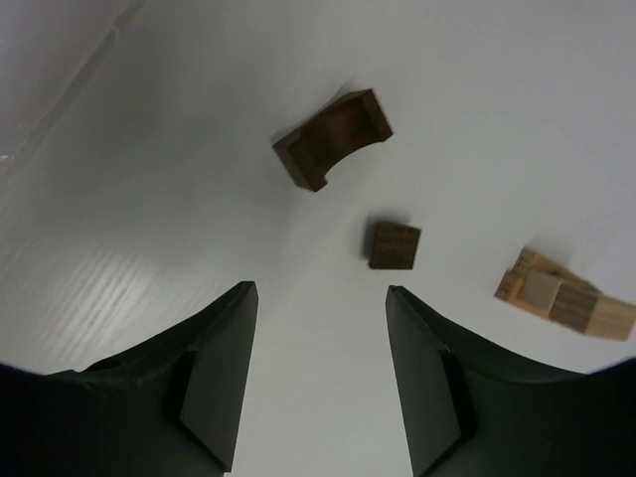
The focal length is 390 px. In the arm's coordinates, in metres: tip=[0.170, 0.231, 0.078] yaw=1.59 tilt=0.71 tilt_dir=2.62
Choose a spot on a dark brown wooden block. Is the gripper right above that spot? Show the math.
Dark brown wooden block: at (350, 124)
Spot straight below the gripper: (252, 240)
Error right in the picture ≈ 0.056 m
Error up in the picture ≈ 0.067 m
Picture right, in the arm's axes = (cos(yaw), sin(yaw)) = (cos(1.59), sin(1.59)) = (-0.019, 1.000)
Picture up, in the arm's axes = (-sin(yaw), cos(yaw)) = (-1.000, -0.019)
Move = error right × picture right + error up × picture up = 0.056 × (-0.019, 1.000) + 0.067 × (-1.000, -0.019) = (-0.068, 0.055) m
New position = tip + move = (0.170, 0.231) + (-0.068, 0.055) = (0.102, 0.286) m
Distance to move = √((-0.068)² + 0.055²) = 0.087 m
Lined up (within 0.02 m)? 0.087 ≥ 0.02, so no
